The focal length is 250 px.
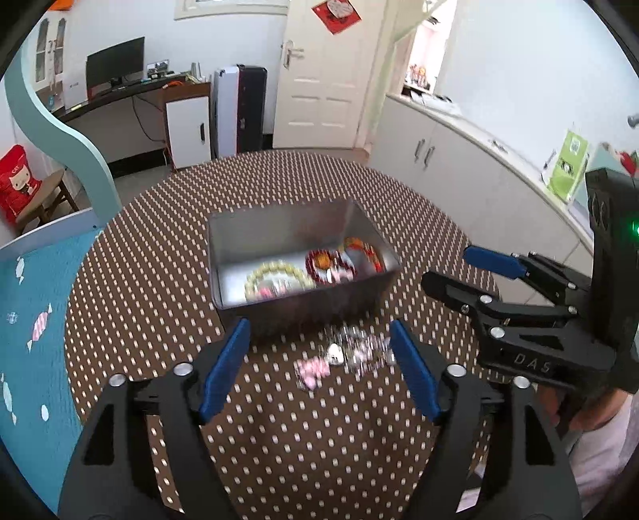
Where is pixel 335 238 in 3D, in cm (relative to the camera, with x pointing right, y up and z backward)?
(1.7, 2.1, -27.3)

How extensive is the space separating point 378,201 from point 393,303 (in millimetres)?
185

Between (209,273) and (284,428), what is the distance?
0.125m

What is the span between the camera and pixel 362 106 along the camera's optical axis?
1.970 m

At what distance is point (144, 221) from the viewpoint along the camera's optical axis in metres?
0.268

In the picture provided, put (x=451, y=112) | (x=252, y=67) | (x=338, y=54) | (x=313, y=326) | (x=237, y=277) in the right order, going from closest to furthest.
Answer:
(x=313, y=326) < (x=237, y=277) < (x=451, y=112) < (x=252, y=67) < (x=338, y=54)

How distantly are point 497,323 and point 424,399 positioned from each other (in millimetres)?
63

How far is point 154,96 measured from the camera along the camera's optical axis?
128.2cm

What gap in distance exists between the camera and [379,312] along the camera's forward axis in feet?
0.765

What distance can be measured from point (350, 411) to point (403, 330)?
10.8 centimetres

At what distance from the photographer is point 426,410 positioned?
6.4cm

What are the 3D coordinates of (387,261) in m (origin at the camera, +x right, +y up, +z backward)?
(0.057, -0.003, -0.204)

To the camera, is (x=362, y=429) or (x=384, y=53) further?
(x=384, y=53)

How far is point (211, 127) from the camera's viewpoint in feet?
4.273

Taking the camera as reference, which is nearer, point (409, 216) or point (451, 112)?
point (409, 216)

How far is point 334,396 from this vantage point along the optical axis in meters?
0.172

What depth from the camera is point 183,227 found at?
0.272 metres
